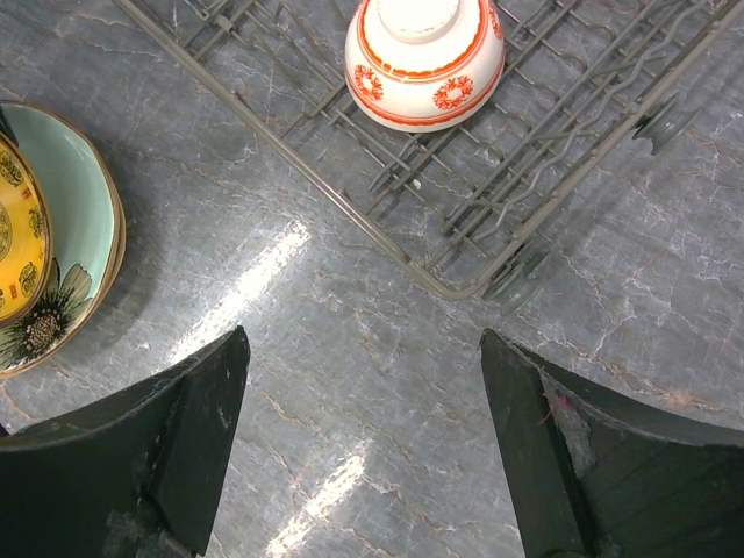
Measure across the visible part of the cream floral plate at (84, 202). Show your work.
Actual span ≈ 15.8 cm
Opposite edges: (61, 344), (65, 122)
Span in the image = sqrt((65 - 61)^2 + (344 - 122)^2) = 222 px
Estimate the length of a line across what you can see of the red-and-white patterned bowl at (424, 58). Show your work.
Actual span ≈ 10.5 cm
Opposite edges: (345, 66), (502, 66)
Span in the image = 502 - 345 = 157 px
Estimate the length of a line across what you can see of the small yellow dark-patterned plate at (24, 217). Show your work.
Actual span ≈ 10.6 cm
Opposite edges: (26, 161), (26, 313)
Span in the image = 313 - 161 = 152 px
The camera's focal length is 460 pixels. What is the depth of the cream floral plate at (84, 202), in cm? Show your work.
Depth = focal length * actual span / span in the image = 460 * 15.8 / 222 = 32.7 cm
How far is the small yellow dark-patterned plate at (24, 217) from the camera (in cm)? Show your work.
Depth = focal length * actual span / span in the image = 460 * 10.6 / 152 = 32.1 cm
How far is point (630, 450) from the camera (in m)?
0.066
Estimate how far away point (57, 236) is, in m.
0.333
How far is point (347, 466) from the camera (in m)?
0.320
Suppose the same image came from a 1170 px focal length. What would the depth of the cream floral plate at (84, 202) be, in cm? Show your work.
Depth = focal length * actual span / span in the image = 1170 * 15.8 / 222 = 83.3 cm
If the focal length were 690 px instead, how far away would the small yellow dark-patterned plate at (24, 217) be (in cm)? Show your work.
Depth = focal length * actual span / span in the image = 690 * 10.6 / 152 = 48.1 cm
